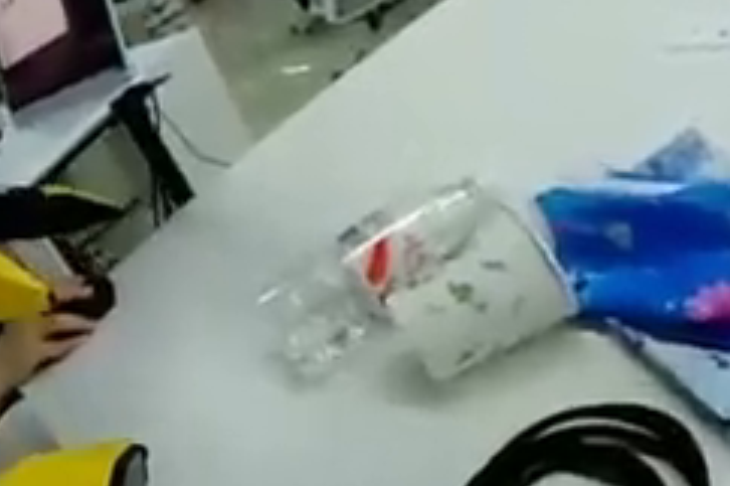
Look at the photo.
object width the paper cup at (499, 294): 2.1 inches
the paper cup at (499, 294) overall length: 3.2 inches
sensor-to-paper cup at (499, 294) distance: 11.8 inches
